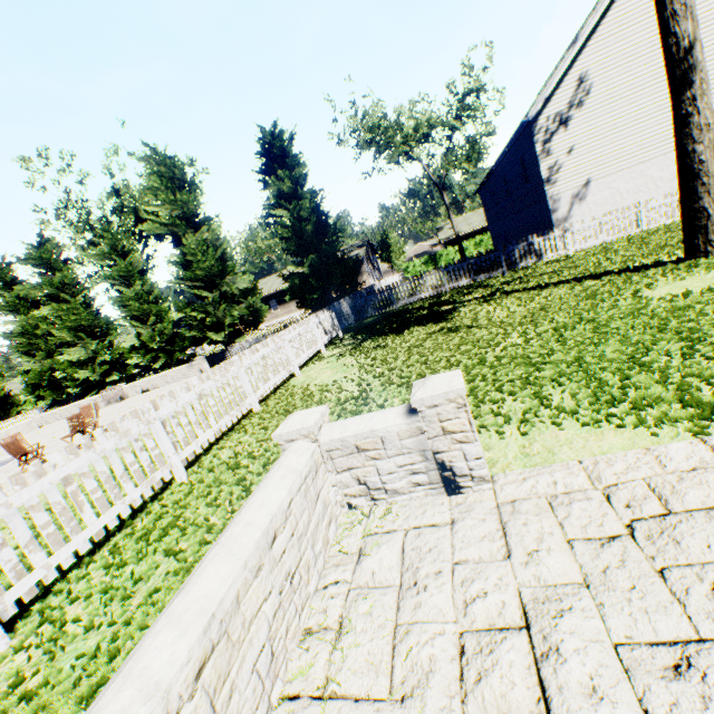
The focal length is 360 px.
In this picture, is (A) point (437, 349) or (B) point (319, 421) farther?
(A) point (437, 349)

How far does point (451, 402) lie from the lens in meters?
2.91

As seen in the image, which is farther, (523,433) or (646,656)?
(523,433)

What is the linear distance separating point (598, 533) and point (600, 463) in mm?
770

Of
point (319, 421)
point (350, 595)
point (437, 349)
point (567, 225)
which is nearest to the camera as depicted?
point (350, 595)

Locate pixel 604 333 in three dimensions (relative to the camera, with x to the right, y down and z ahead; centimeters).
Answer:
(380, -37, 549)

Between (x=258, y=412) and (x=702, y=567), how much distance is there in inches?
297

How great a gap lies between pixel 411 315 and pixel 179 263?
1590 centimetres

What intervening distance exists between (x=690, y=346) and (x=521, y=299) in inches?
234

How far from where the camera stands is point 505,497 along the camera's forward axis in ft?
9.53

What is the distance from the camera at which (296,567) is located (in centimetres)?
252

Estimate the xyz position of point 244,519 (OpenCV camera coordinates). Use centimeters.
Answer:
(-73, 106, 234)

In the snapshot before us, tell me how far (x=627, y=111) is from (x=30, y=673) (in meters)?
22.2

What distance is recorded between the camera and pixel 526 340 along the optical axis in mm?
6422

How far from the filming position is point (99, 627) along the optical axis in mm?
3188

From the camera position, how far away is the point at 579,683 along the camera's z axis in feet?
5.34

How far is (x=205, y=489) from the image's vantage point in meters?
5.14

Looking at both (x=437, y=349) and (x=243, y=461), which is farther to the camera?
(x=437, y=349)

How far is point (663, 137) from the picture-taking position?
48.2 feet

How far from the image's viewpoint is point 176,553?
3.87m

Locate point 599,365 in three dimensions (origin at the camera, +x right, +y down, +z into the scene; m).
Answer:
(3.09, 0.11, 4.55)

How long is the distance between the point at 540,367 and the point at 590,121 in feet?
52.1

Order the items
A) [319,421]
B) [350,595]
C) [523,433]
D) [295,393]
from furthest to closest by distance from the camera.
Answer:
[295,393]
[523,433]
[319,421]
[350,595]
